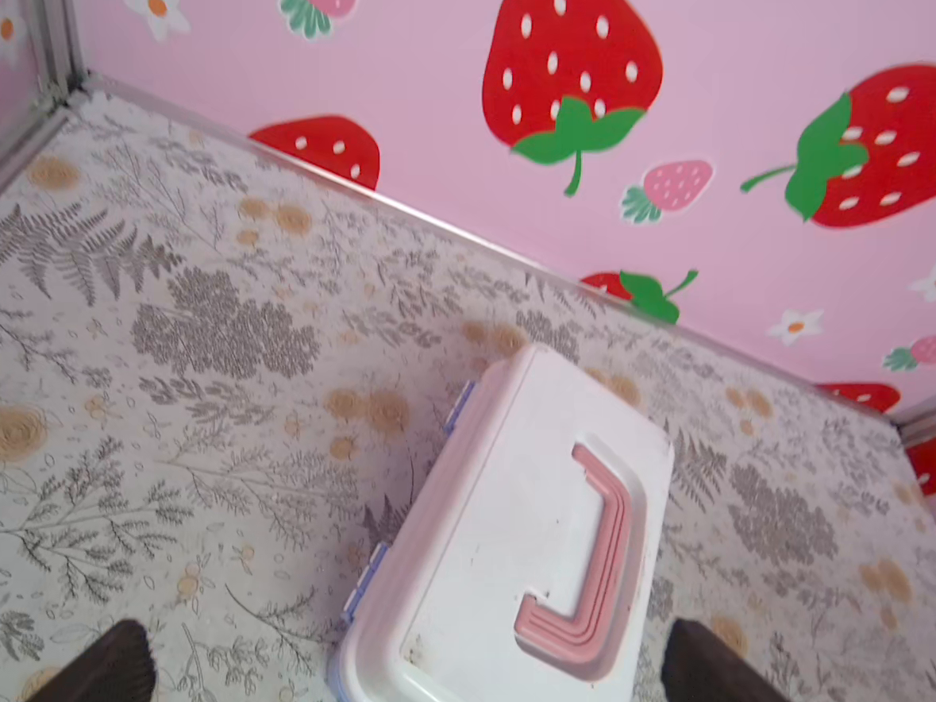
What is the separation between the fingertips and the pink handle at <563, 641>?
Answer: 250 mm
